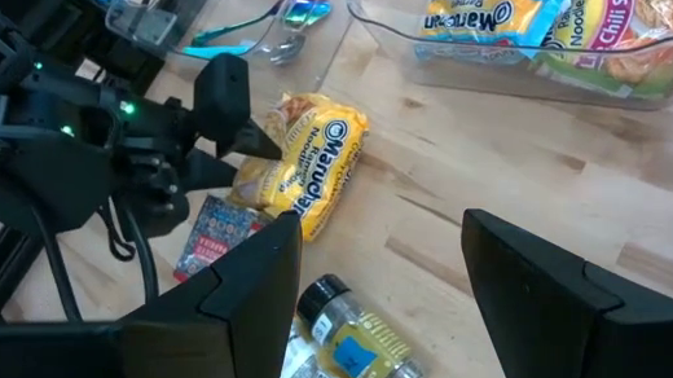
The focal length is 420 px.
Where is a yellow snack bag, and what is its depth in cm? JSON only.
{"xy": [317, 127], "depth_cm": 36.9}
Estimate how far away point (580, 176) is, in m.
0.309
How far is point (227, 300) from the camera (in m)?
0.063
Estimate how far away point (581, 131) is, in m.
0.320
